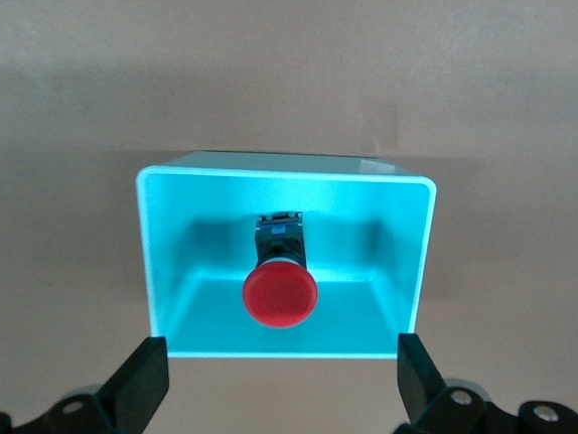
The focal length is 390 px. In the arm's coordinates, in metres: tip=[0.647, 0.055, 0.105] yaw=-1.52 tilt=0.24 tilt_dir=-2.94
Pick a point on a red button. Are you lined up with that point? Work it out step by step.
Red button: at (280, 292)
Going straight down, the gripper lands at: (285, 300)
Offset right in the picture ≈ -0.003 m
Offset up in the picture ≈ 0.004 m
Picture right, in the arm's axes = (cos(yaw), sin(yaw)) = (cos(-1.52), sin(-1.52)) = (0.051, -0.999)
Picture up, in the arm's axes = (-sin(yaw), cos(yaw)) = (0.999, 0.051)
Move = offset right · picture right + offset up · picture up = -0.003 · (0.051, -0.999) + 0.004 · (0.999, 0.051) = (0.004, 0.003) m
Target = tip + move = (0.647, 0.055) + (0.004, 0.003) = (0.651, 0.058) m
Length of the move = √(0.004² + 0.003²) = 0.005 m
Lined up (within 0.02 m)? 0.005 < 0.02, so yes
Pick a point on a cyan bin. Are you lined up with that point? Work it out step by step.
Cyan bin: at (286, 187)
Going straight down, the gripper lands at: (285, 300)
Offset right in the picture ≈ 0.001 m
Offset up in the picture ≈ 0.034 m
Picture right, in the arm's axes = (cos(yaw), sin(yaw)) = (cos(-1.52), sin(-1.52)) = (0.051, -0.999)
Picture up, in the arm's axes = (-sin(yaw), cos(yaw)) = (0.999, 0.051)
Move = offset right · picture right + offset up · picture up = 0.001 · (0.051, -0.999) + 0.034 · (0.999, 0.051) = (0.034, 0.001) m
Target = tip + move = (0.647, 0.055) + (0.034, 0.001) = (0.681, 0.056) m
Length of the move = √(0.034² + 0.001²) = 0.034 m
Lined up (within 0.02 m)? 0.034 ≥ 0.02, so no
